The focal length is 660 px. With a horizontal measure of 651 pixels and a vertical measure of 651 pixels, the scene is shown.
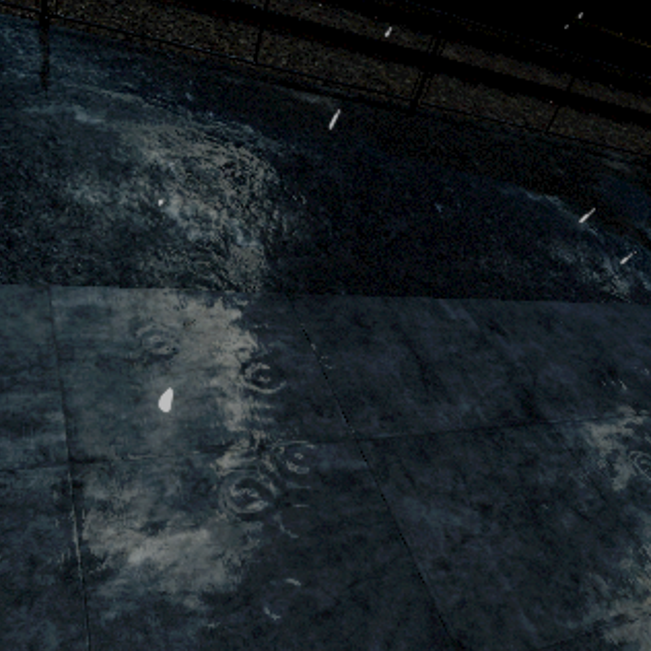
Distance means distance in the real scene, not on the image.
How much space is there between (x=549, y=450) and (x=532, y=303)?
1.66 metres

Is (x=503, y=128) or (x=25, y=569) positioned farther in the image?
(x=503, y=128)

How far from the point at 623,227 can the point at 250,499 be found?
664 cm

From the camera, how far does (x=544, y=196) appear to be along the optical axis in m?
7.65

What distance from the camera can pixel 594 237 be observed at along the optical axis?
7364 millimetres

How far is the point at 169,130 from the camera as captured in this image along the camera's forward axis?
6.02 m

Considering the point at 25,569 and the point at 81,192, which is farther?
the point at 81,192

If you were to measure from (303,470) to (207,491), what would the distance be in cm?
49

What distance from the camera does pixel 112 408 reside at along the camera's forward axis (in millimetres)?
3140

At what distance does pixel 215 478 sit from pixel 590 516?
2.03 meters

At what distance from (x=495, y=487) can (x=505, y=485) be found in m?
0.07

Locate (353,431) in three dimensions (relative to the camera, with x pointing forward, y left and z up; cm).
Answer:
(346, -16, -57)

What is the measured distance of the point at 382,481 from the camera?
324 centimetres

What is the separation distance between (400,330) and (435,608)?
198 centimetres

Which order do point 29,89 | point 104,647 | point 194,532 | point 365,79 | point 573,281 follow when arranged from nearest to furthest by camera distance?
point 104,647
point 194,532
point 29,89
point 573,281
point 365,79

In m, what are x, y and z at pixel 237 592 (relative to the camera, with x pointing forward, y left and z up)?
(2.57, 0.34, -1.07)

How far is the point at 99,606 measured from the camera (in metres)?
2.39

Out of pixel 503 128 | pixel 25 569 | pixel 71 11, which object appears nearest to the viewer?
pixel 25 569

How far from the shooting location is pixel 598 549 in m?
3.28

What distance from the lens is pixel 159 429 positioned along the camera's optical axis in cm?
312

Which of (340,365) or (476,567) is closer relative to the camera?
(476,567)

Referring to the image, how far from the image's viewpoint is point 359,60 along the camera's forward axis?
8819 mm

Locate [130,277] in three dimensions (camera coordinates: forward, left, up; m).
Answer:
(4.72, 1.33, 0.32)
